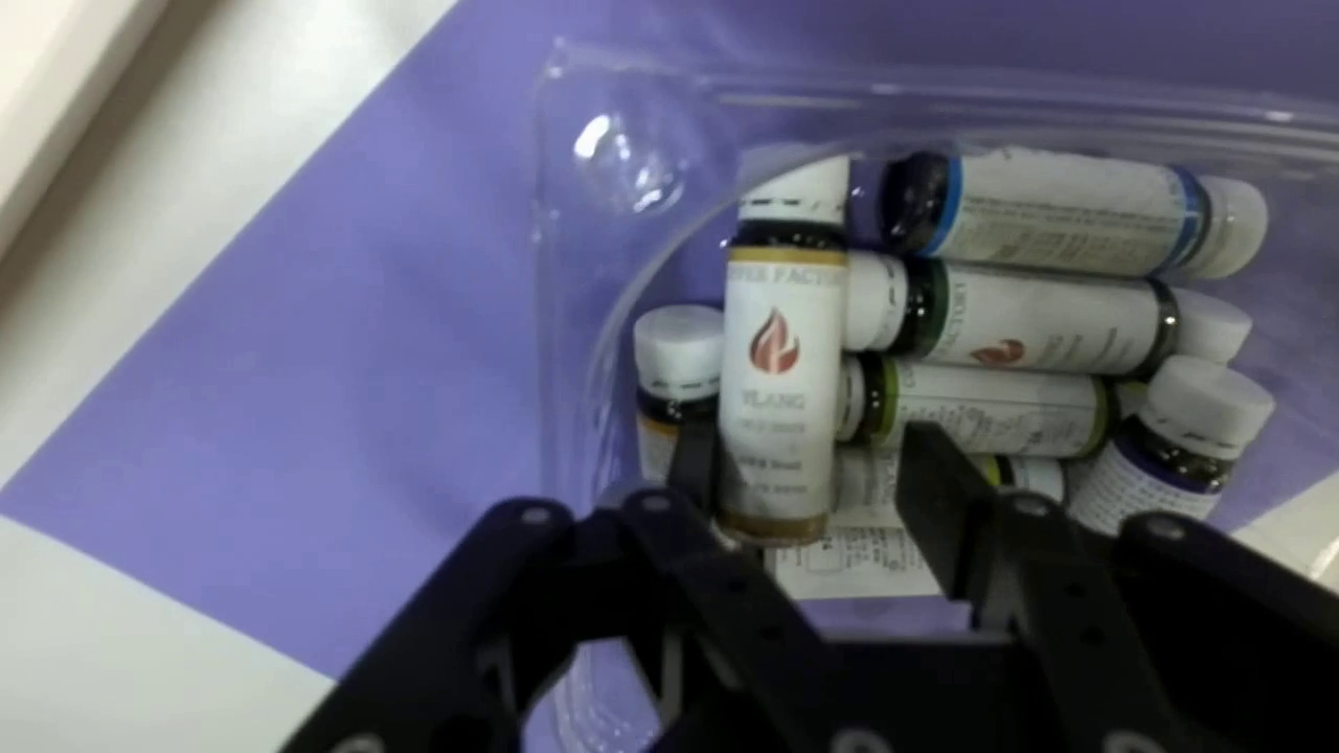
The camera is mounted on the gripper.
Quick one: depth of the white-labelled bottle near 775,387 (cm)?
roughly 14.8 cm

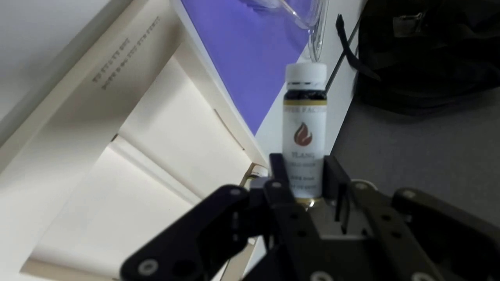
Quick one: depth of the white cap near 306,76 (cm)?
roughly 15.1 cm

